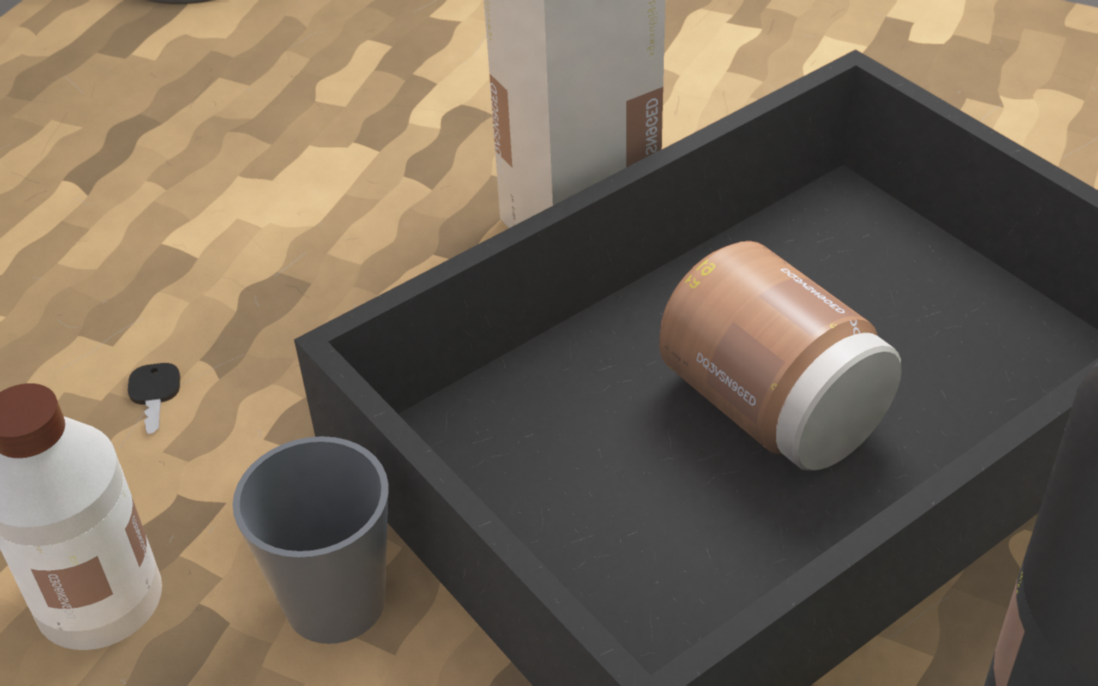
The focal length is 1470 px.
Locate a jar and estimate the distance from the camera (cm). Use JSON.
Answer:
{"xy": [779, 355], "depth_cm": 68.5}

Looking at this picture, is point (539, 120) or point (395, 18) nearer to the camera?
point (539, 120)

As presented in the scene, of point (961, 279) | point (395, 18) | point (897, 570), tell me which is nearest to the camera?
point (897, 570)

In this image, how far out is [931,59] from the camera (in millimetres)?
981

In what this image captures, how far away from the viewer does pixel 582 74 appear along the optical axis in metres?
0.75

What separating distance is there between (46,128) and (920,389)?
0.58 m

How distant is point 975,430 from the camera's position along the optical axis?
742mm

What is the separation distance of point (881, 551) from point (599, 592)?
5.41 inches

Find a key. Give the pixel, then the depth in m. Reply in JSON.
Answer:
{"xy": [153, 390], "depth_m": 0.782}

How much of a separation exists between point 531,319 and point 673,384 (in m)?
0.08

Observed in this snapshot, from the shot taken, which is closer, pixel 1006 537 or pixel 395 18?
pixel 1006 537

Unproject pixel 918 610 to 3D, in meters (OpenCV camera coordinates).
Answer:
(0.168, 0.122, 0.670)

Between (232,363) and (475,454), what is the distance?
154 millimetres

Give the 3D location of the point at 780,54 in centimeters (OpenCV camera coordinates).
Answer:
(15.6, -19.4, 99.1)

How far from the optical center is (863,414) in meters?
0.71

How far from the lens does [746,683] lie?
597mm

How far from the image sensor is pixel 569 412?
0.76 m

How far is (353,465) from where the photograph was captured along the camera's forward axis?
654 mm

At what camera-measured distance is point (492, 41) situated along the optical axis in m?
0.78
